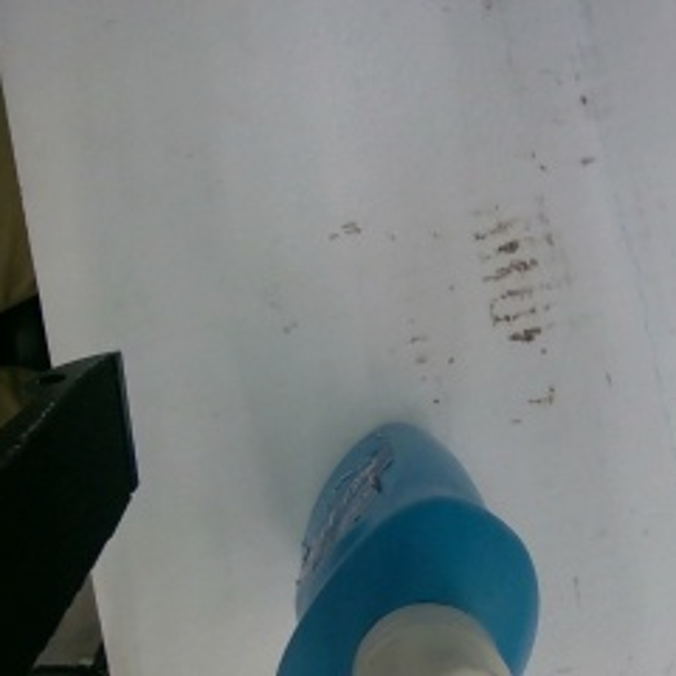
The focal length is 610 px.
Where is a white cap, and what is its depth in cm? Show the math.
Position in the image: (429, 640)
Opposite edges: (364, 639), (488, 639)
Span in the image = 488 − 364 = 124 px
Actual span ≈ 2.5 cm
Distance = focal length × actual span ÷ span in the image = 610 × 2.5 ÷ 124 = 12.3 cm
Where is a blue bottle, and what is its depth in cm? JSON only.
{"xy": [415, 581], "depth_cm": 13.8}
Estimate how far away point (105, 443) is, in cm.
9.1
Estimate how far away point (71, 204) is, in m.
0.31
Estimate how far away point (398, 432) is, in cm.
28.5
